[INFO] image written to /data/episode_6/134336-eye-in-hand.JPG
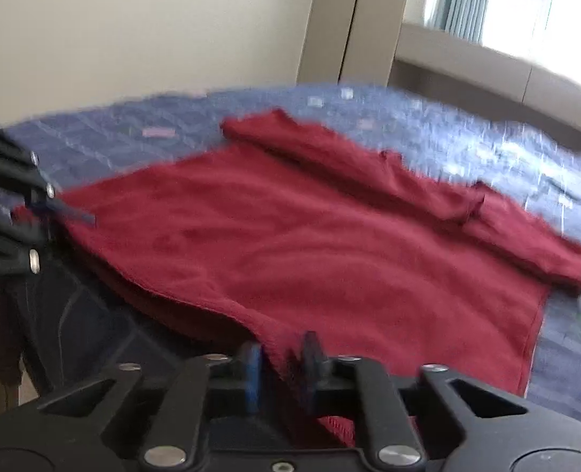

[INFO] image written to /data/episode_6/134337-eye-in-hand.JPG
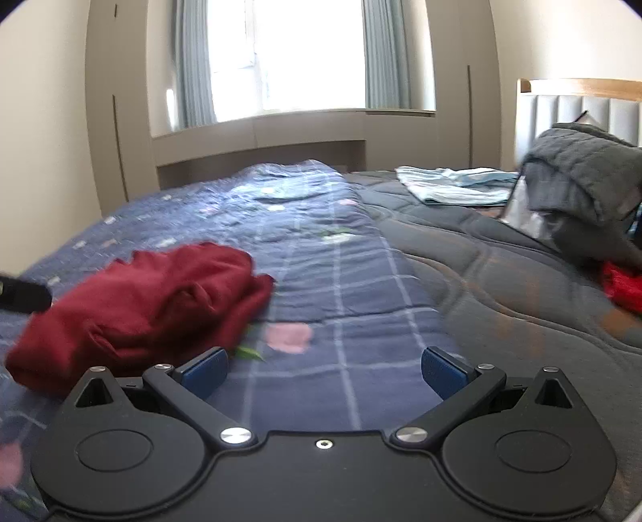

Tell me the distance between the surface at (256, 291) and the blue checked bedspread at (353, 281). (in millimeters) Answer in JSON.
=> {"estimate_mm": 110}
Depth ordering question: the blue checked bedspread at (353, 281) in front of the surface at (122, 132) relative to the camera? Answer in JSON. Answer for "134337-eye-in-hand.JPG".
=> {"estimate": true}
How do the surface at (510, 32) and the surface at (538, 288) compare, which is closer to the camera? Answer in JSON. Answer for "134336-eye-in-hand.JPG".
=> {"estimate": "surface at (538, 288)"}
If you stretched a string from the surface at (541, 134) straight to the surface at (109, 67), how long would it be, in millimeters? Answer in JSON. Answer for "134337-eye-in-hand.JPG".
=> {"estimate_mm": 2399}
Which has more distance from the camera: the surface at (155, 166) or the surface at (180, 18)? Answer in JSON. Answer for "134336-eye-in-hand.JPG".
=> {"estimate": "surface at (180, 18)"}
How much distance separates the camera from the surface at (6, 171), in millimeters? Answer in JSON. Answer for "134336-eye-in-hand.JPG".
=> {"estimate_mm": 210}
